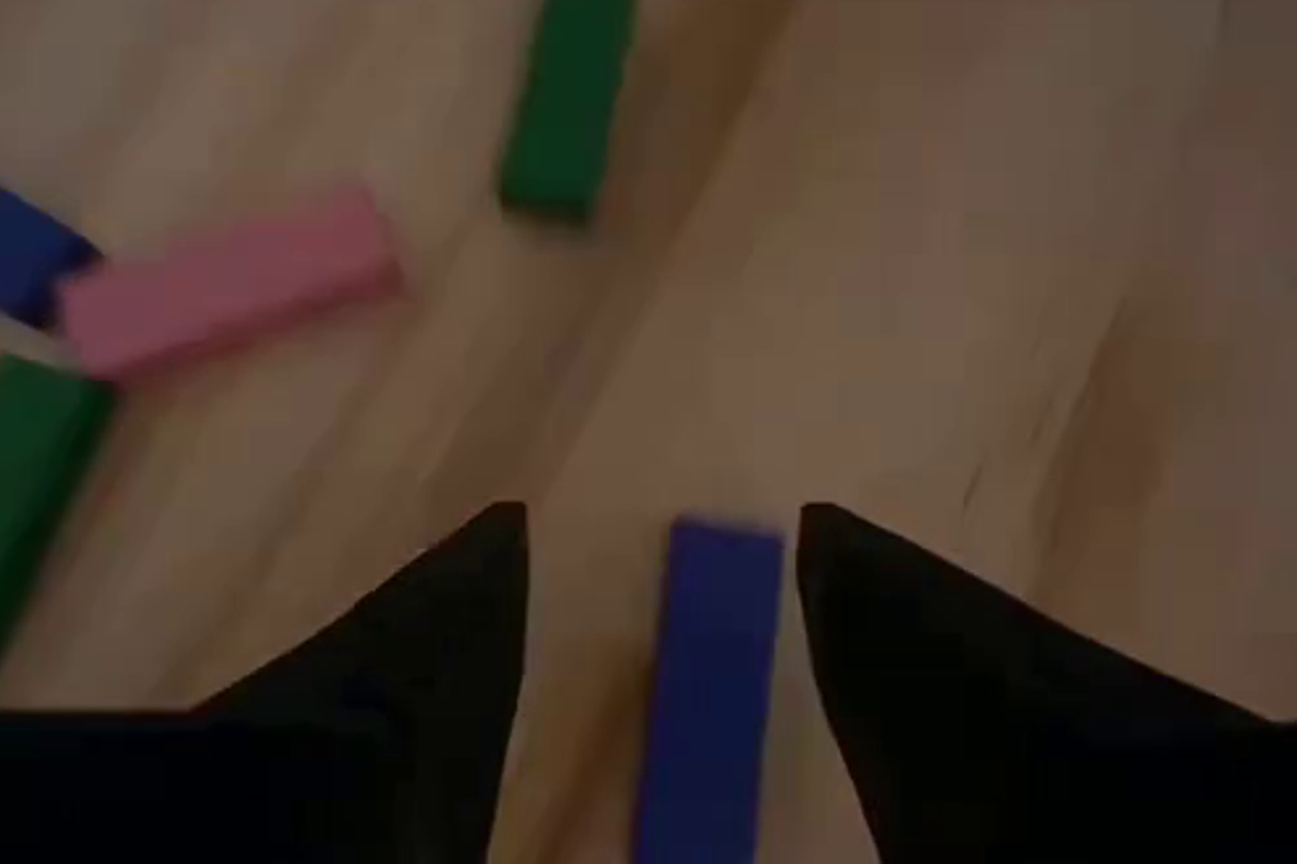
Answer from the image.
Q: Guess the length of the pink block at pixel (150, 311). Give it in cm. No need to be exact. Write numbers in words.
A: eight centimetres
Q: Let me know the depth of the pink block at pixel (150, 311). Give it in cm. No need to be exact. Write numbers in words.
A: nineteen centimetres
